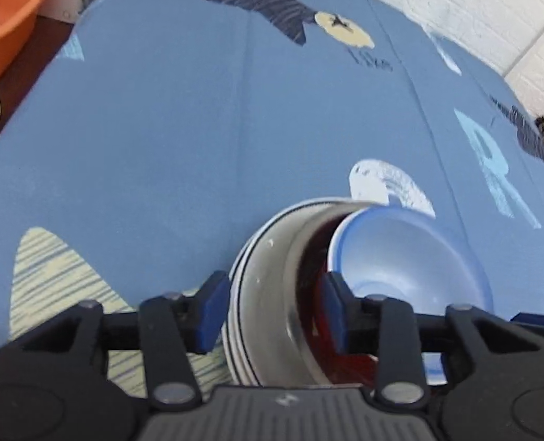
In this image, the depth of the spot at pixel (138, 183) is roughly 25 centimeters.
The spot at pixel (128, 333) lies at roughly 9 centimeters from the camera.
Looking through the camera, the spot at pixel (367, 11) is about 66 centimeters away.
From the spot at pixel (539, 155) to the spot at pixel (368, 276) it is 68 centimeters.
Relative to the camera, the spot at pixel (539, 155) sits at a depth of 65 centimeters.
